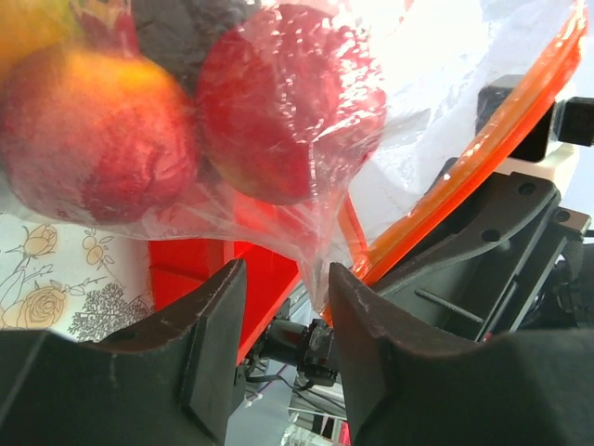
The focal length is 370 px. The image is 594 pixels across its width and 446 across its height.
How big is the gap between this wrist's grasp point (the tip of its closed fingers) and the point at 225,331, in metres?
0.050

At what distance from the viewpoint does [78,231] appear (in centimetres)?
21.6

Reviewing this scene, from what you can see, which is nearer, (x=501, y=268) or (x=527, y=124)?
(x=527, y=124)

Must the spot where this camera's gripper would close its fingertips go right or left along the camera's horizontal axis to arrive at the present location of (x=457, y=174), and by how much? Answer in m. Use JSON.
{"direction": "right", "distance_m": 0.070}

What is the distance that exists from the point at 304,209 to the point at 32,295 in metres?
0.168

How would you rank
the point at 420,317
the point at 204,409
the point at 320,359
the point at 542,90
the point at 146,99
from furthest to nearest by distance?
the point at 320,359 → the point at 420,317 → the point at 542,90 → the point at 146,99 → the point at 204,409

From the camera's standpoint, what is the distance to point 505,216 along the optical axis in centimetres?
17.5

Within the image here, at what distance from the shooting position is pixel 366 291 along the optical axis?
10.7 cm

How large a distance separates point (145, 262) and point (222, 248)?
82 millimetres

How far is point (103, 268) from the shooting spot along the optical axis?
0.239m

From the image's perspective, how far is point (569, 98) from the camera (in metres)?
0.194

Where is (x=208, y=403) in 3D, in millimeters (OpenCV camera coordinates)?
(-19, 41, 84)

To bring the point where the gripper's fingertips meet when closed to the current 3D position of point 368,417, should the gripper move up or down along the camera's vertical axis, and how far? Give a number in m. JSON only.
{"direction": "down", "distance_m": 0.021}

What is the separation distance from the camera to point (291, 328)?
54.4 centimetres

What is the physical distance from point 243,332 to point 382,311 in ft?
0.742

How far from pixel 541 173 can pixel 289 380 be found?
66.4 centimetres

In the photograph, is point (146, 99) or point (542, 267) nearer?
point (146, 99)

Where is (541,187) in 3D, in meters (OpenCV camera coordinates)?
(0.125, -0.019, 0.178)

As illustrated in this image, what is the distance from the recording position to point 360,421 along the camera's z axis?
0.267 feet

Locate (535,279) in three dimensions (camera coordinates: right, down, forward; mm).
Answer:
(126, 27, 184)

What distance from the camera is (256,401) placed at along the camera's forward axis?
0.594 m

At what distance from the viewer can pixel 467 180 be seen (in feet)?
0.490

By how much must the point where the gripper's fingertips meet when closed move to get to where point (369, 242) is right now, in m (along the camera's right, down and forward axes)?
(0.035, -0.011, 0.003)

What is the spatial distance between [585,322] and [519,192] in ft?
0.357

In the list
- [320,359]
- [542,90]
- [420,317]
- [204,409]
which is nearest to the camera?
[204,409]

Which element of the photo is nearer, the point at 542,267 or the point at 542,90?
the point at 542,90

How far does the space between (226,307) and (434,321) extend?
0.120 meters
